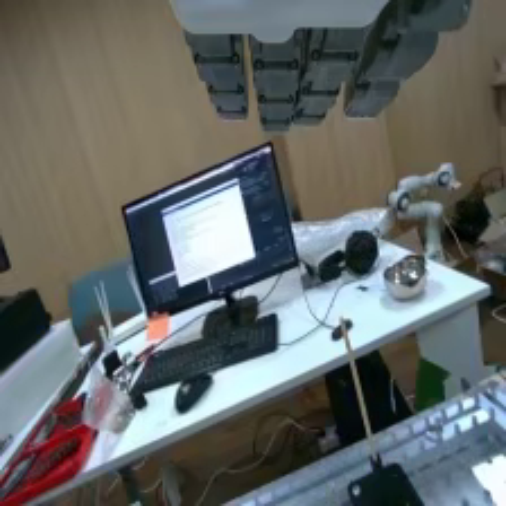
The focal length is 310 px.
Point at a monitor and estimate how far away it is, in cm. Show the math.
Position in the image: (224, 229)
Endpoints: (133, 250), (284, 212)
Apparent size = sqrt((284 - 133)^2 + (250 - 212)^2) = 156 px
Physical size ≈ 53.2 cm
Distance from the camera = focal length * physical size / apparent size = 310 * 53.2 / 156 = 105.7 cm
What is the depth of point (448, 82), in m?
2.735
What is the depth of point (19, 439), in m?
0.933
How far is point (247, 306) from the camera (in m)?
1.105
